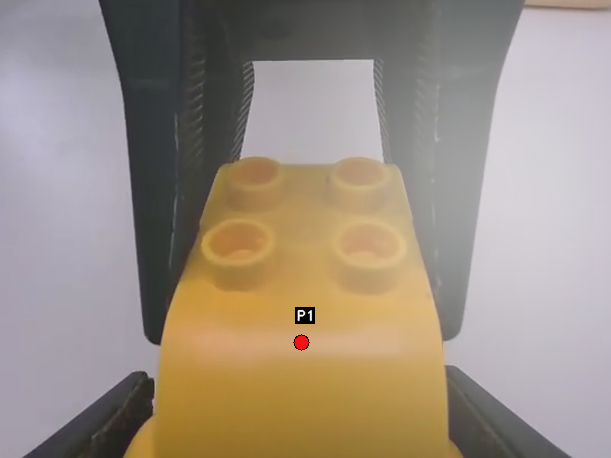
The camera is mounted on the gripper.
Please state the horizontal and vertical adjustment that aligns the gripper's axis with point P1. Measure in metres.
Right by 0.001 m, up by 0.037 m.
